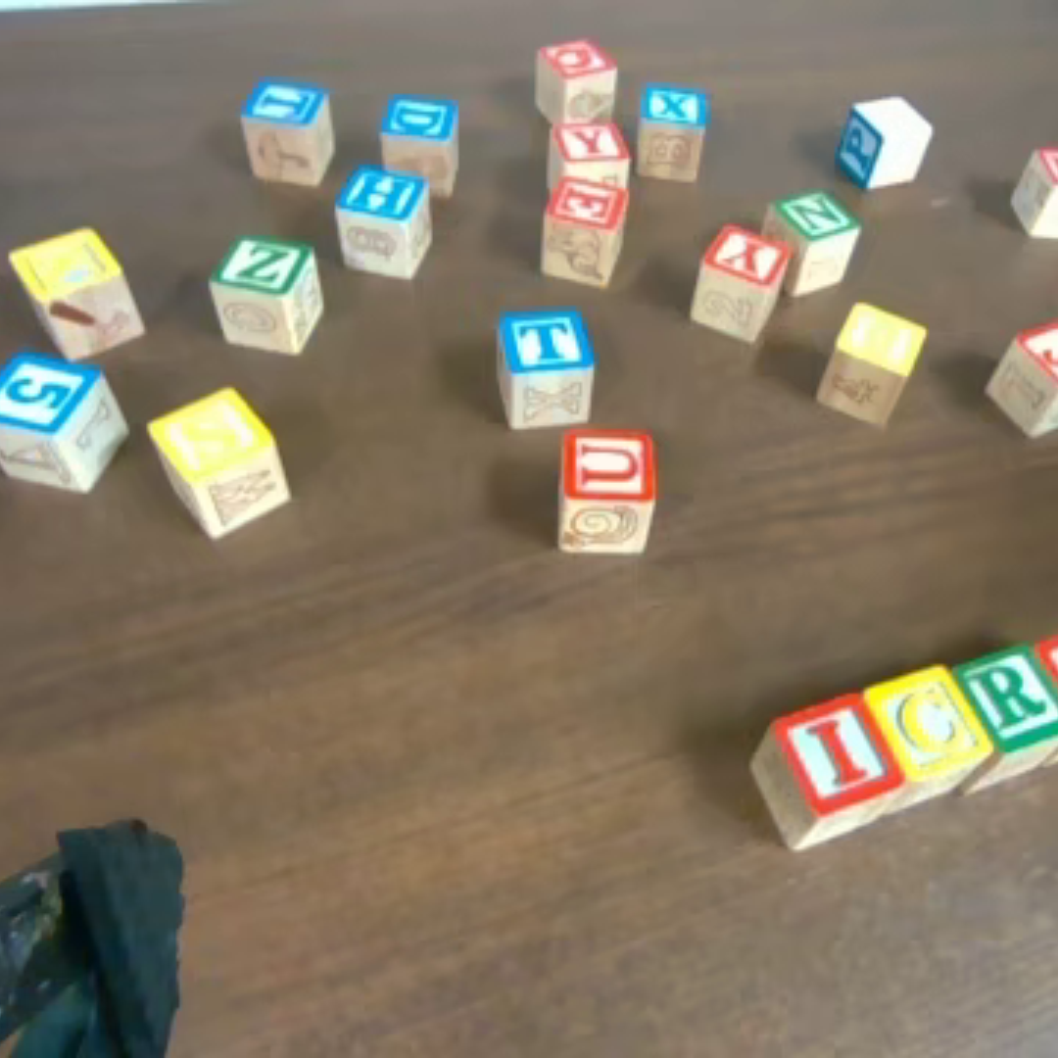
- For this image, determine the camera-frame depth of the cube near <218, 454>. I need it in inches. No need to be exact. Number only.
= 12
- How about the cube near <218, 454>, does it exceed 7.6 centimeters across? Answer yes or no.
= No.
